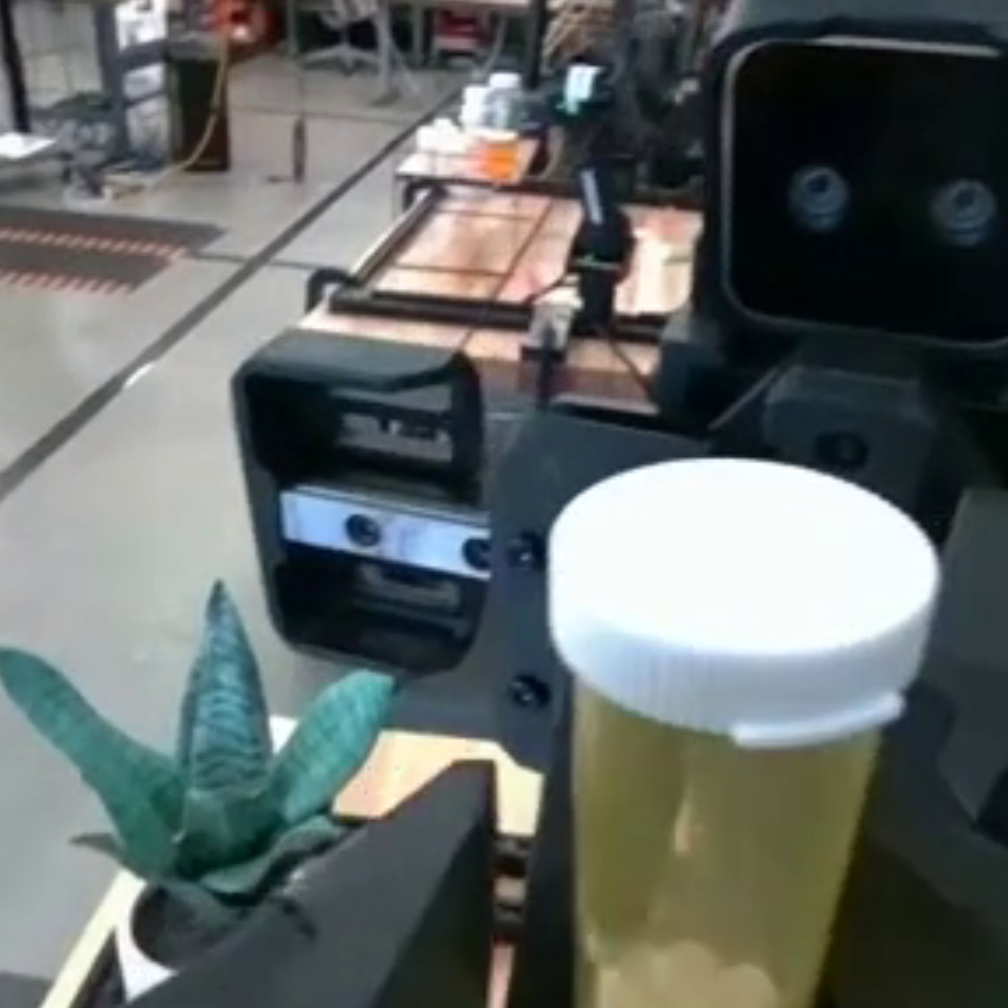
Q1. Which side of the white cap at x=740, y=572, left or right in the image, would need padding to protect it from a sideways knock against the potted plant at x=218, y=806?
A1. left

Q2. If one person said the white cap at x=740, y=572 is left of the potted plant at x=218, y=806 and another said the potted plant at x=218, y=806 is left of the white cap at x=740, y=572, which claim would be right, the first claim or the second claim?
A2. the second claim

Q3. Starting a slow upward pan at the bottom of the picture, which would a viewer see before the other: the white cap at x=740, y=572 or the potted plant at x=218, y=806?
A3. the potted plant

